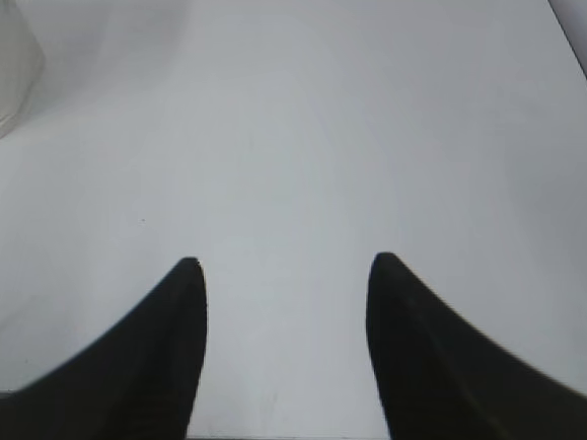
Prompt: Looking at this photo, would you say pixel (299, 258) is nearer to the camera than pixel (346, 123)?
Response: Yes

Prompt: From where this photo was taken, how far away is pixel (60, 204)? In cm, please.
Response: About 36.2 cm from the camera.

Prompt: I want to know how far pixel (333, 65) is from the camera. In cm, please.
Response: It's roughly 45.1 cm from the lens.

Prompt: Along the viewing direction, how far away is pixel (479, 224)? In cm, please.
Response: Its depth is about 35.6 cm.

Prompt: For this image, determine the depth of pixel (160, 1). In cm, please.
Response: 50.3 cm or so.

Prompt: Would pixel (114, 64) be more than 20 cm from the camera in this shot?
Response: Yes

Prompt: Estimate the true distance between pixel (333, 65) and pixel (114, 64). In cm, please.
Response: 20.0 cm

